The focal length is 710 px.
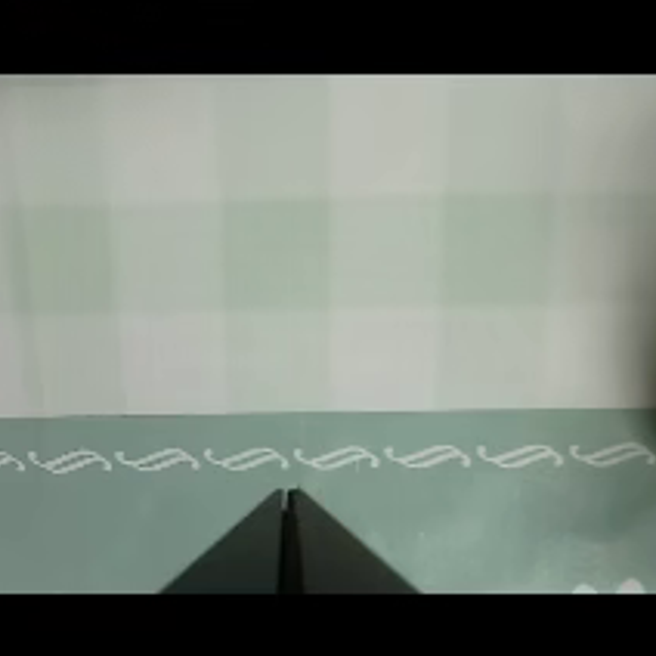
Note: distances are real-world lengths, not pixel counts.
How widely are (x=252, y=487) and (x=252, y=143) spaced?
0.458 ft

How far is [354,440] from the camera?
0.295m

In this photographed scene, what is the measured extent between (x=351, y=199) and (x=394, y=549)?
149 mm

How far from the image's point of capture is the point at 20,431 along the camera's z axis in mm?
287

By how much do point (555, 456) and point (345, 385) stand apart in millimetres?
93

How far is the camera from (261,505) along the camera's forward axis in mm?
177

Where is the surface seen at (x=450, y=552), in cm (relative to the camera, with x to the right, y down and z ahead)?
(5.3, 9.7, 30.6)

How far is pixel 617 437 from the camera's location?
29.9 cm

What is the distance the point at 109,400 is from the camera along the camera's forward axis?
0.939 feet

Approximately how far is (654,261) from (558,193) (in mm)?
47

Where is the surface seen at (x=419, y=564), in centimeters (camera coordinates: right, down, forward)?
(4.0, 10.3, 30.7)

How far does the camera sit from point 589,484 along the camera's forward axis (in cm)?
30.2

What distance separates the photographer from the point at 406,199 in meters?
0.273

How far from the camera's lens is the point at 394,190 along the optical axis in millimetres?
272

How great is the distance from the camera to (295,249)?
0.275m

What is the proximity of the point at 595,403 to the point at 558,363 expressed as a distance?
0.024 meters

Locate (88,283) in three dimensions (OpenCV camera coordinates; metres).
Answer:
(-0.094, -0.018, 0.274)

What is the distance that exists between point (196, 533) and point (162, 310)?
99 mm
